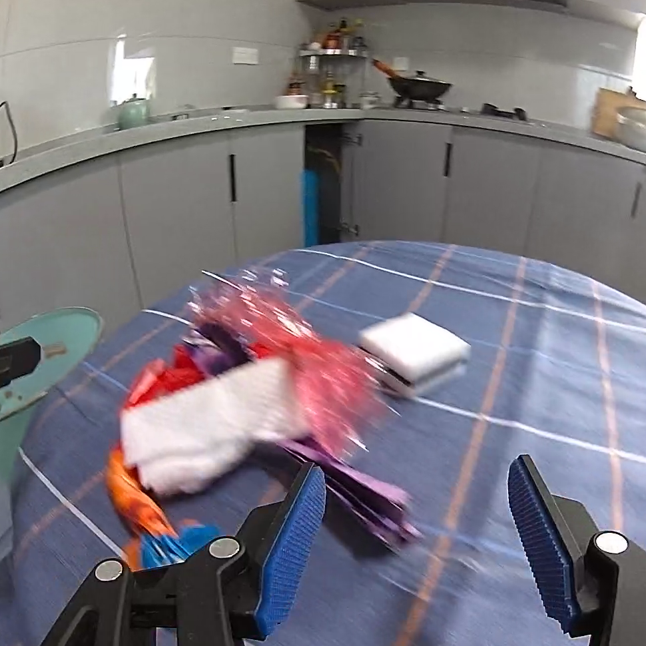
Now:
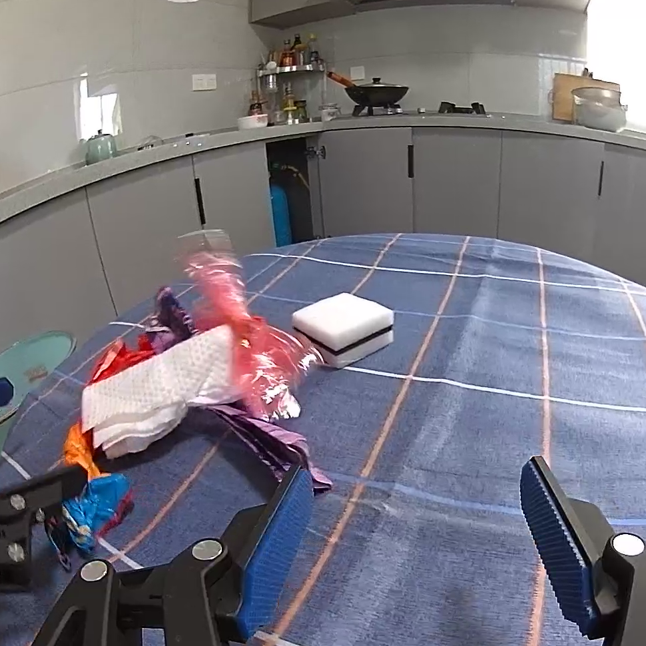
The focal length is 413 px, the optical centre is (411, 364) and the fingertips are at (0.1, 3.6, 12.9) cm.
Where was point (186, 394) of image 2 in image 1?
[248, 428]
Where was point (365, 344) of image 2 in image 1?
[439, 376]
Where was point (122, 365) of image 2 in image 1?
[167, 388]
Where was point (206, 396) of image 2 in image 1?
[271, 430]
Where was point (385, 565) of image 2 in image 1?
[480, 625]
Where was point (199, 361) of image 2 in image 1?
[262, 392]
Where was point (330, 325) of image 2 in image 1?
[405, 353]
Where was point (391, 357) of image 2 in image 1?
[462, 392]
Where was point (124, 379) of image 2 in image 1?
[173, 407]
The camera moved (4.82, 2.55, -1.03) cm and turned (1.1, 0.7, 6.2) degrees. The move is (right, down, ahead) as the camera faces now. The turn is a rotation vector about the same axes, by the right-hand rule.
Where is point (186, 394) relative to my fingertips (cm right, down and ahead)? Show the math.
In image 1: (248, 428)
Lens distortion: too large to triangulate
Depth by eye ≈ 20.6 cm
Right of the camera ≈ -12.6 cm
Down from the camera ≈ 1.7 cm
From the fingertips = (right, down, depth) − fingertips = (-12.6, 1.7, 20.6) − (0.1, 3.6, 12.9) = (-12.7, -1.9, 7.7) cm
Between the fingers? no
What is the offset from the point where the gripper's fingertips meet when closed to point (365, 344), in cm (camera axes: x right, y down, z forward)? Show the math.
In image 1: (439, 376)
Lens distortion: small
Without the rotation = (439, 376) rotated by (-1.1, -0.7, -6.2) degrees = (436, 381)
Disparity in x = 436 − 365 = 71 px
Pixels from centre = 436 − 411 = 25 px
Depth = (focal length × move right − pixels from centre × move ahead) / disparity = (413 × 4.82 − 25 × (-1.03)) / 71 = (1990.66 − (-25.75)) / 71 = 2016.41 / 71 = 28.4 cm
Right of the camera = (x − centre x) × depth / focal length = (365 − 411) × 28.4 / 413 = -3.2 cm
Down from the camera = (y − centre y) × depth / focal length = (344 − 364) × 28.4 / 413 = -1.4 cm
From the fingertips = (right, down, depth) − fingertips = (-3.2, -1.4, 28.4) − (0.1, 3.6, 12.9) = (-3.3, -5.0, 15.5) cm
Between the fingers? no
